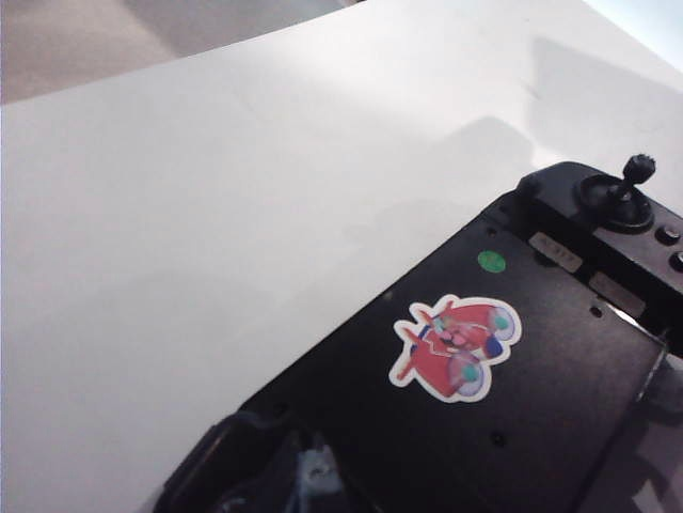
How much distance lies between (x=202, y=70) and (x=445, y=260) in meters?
0.147

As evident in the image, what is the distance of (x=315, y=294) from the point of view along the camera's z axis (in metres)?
0.179

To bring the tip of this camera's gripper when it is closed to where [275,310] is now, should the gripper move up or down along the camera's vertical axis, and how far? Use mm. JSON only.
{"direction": "up", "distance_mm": 19}

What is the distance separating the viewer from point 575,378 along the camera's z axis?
15.2cm

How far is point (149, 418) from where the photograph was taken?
0.141m

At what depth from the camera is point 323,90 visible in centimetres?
24.5

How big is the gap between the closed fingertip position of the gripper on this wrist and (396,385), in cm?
4.7

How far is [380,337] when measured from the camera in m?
0.146

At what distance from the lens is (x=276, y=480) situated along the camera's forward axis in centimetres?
8.2

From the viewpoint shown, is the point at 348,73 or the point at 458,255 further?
the point at 348,73

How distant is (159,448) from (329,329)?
0.065 meters

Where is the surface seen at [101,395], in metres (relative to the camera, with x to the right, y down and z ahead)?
(-0.072, 0.040, 0.140)

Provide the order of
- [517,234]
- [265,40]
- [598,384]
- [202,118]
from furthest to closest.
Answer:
[265,40] > [202,118] > [517,234] > [598,384]

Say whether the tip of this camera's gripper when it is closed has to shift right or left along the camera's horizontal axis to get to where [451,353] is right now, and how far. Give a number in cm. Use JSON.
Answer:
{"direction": "right", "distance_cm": 4.0}

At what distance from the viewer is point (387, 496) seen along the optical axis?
0.383 feet

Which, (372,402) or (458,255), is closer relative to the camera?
(372,402)

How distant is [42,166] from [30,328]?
0.213ft

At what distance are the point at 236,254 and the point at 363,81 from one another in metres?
0.130

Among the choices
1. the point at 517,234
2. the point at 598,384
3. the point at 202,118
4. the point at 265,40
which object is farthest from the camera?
the point at 265,40

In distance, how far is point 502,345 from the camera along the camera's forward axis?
152mm

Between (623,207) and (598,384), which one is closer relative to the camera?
(598,384)

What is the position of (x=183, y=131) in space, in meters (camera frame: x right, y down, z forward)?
(-0.070, -0.053, 0.204)

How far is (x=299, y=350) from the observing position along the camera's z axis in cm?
16.6

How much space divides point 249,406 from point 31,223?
10.2 cm

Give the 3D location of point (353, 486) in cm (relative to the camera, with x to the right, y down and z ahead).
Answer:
(0.1, 5.6, 11.8)

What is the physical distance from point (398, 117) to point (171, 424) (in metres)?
0.179

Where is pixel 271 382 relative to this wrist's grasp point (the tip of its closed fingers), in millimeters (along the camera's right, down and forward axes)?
(-12, -4, 36)
